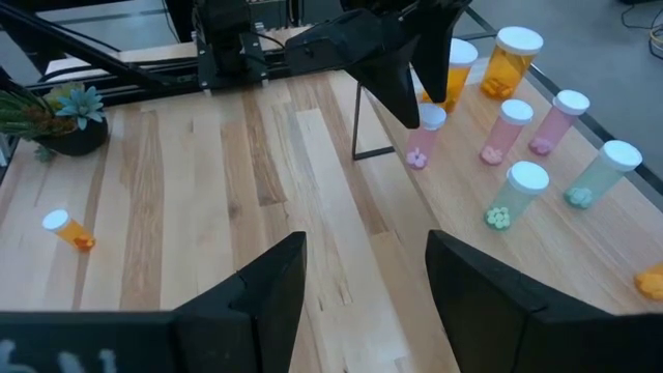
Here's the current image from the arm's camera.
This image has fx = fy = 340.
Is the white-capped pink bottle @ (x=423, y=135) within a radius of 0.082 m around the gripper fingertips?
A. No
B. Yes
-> A
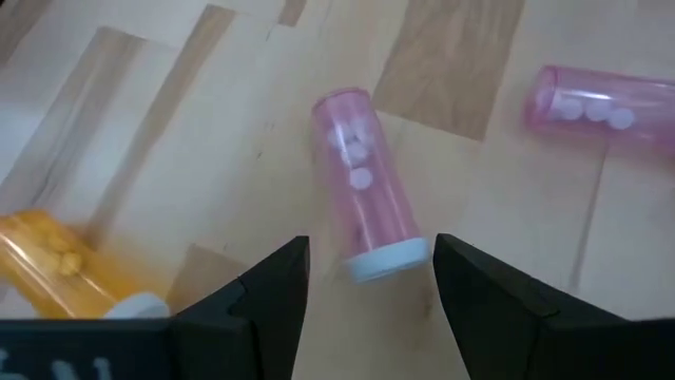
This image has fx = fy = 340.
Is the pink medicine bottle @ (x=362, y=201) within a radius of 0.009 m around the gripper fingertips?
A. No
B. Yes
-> A
